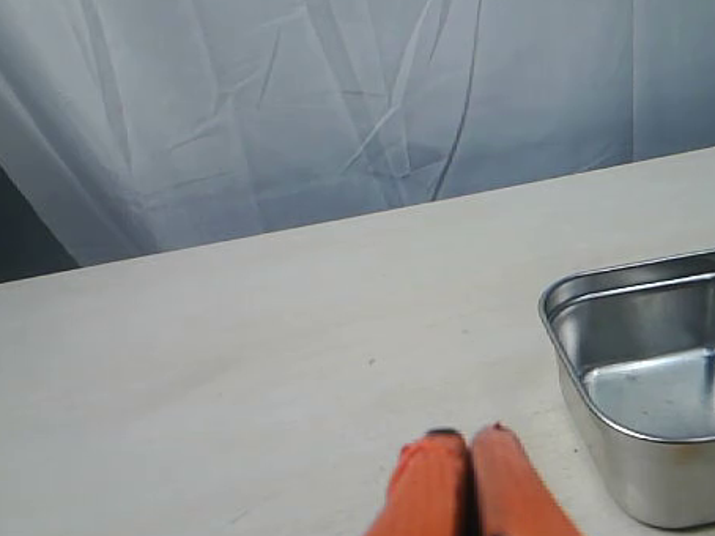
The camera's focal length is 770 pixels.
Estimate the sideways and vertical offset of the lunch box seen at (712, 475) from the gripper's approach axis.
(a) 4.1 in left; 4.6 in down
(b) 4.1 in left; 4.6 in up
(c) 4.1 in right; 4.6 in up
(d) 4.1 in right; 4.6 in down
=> d
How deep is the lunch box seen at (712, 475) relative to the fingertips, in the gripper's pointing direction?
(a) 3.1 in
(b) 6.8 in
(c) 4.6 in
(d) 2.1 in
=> b
